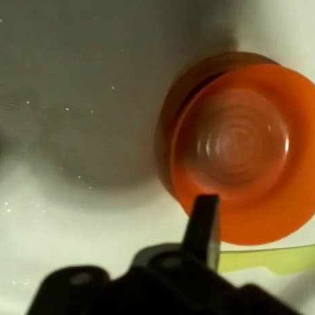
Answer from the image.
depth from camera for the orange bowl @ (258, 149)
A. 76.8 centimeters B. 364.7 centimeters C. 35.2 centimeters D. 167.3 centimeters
C. 35.2 centimeters
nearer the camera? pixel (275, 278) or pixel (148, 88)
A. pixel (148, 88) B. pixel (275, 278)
A. pixel (148, 88)
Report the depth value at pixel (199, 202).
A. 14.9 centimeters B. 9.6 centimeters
A. 14.9 centimeters
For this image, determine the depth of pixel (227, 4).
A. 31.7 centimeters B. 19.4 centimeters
A. 31.7 centimeters
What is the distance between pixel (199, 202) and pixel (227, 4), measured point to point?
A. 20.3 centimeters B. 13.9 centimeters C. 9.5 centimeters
A. 20.3 centimeters
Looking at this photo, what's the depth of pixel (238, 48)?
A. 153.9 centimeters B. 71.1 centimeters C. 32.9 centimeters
C. 32.9 centimeters
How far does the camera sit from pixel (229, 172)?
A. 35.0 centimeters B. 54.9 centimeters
A. 35.0 centimeters
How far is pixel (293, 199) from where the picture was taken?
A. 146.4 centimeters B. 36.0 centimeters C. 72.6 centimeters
B. 36.0 centimeters
